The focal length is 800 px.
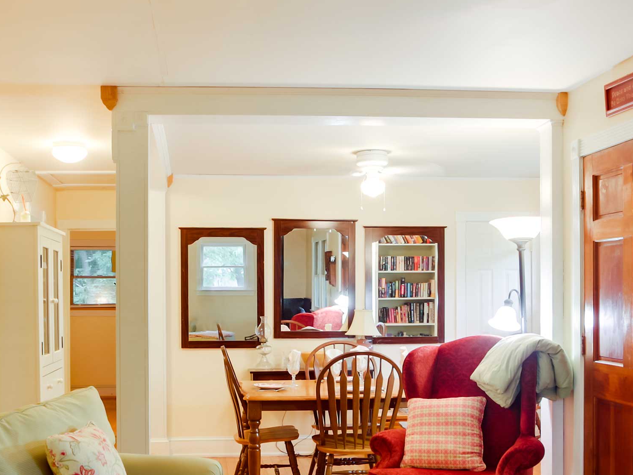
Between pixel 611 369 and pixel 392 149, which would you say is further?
pixel 392 149

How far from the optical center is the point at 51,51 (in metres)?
3.44

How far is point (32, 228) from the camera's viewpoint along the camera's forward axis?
489cm

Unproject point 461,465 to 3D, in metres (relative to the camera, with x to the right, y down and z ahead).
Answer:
(0.70, 1.11, 3.80)

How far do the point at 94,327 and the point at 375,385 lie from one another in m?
5.08

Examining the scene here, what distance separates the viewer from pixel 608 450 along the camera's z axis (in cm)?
374

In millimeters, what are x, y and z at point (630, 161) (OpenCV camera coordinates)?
(1411, -327, 3695)

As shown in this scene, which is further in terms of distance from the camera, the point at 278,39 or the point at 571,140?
the point at 571,140

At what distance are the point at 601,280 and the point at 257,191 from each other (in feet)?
11.6

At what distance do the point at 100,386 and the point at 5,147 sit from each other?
13.8ft

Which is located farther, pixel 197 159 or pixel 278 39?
pixel 197 159

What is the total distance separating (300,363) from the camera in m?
6.19

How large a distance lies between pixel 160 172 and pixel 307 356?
6.19 feet

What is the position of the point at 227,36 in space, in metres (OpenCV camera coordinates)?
(-0.37, -0.80, 3.31)

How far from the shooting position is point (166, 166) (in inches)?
240

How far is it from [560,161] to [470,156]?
1756 mm

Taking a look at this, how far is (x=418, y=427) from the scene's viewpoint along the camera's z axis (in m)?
3.97

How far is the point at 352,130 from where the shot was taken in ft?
16.6

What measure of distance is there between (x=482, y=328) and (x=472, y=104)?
3.23 meters

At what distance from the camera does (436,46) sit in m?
3.44

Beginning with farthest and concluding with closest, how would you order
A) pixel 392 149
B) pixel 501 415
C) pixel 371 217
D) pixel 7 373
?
pixel 371 217
pixel 392 149
pixel 7 373
pixel 501 415

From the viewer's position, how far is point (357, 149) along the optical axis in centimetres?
566

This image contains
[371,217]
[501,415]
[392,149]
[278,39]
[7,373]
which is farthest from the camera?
[371,217]
